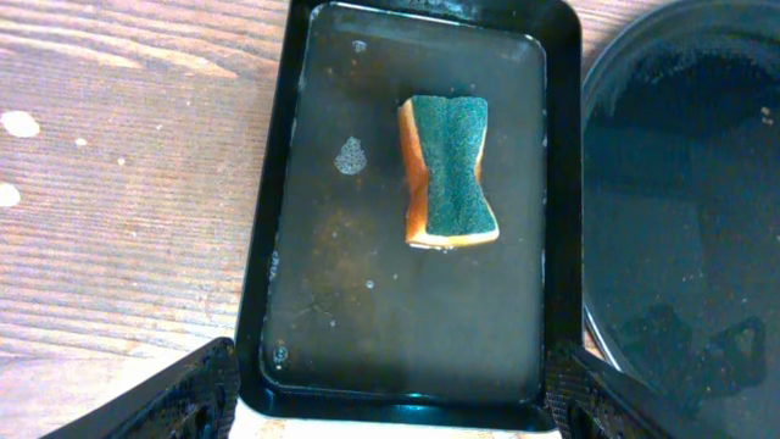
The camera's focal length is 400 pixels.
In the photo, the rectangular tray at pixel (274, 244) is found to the left of the gripper.
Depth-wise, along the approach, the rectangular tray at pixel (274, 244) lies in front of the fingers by 138 mm.
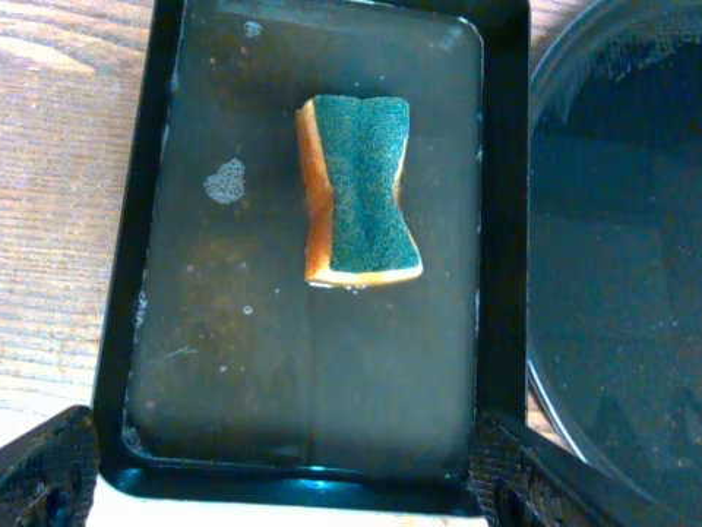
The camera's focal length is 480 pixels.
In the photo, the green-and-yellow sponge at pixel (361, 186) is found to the right of the gripper.
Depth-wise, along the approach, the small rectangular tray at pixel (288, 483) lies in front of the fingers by 84 mm.
